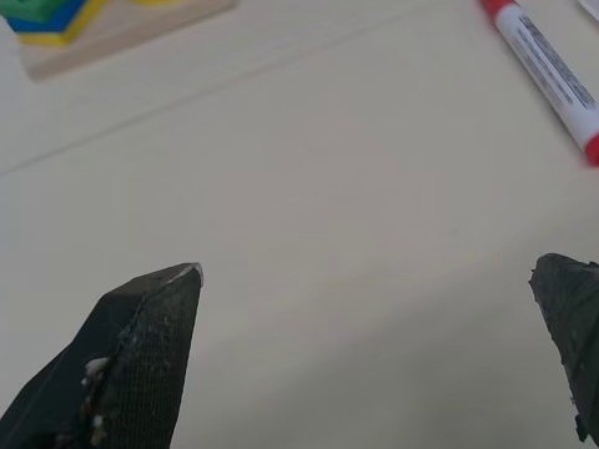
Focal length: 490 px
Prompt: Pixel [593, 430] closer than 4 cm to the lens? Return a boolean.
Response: False

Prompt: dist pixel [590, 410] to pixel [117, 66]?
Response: About 30 cm.

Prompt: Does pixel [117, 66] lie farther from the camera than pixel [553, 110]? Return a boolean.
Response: True

